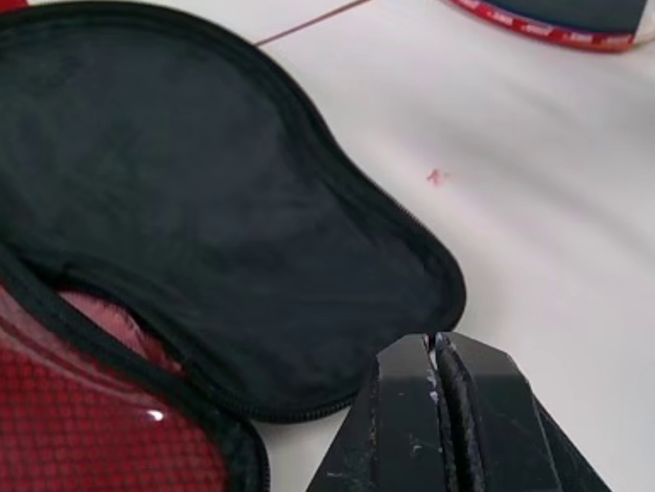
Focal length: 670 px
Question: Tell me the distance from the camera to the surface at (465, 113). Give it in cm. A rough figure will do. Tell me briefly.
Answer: Close to 33 cm.

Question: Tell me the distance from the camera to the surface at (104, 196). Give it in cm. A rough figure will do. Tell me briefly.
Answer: Maybe 26 cm.

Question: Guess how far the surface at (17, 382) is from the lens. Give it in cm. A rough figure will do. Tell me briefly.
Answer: Roughly 20 cm from the viewpoint.

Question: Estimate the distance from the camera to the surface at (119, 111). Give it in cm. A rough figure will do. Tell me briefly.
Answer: Looks like 30 cm.

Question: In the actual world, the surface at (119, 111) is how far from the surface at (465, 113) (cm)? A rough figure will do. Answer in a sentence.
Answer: That's roughly 16 cm.

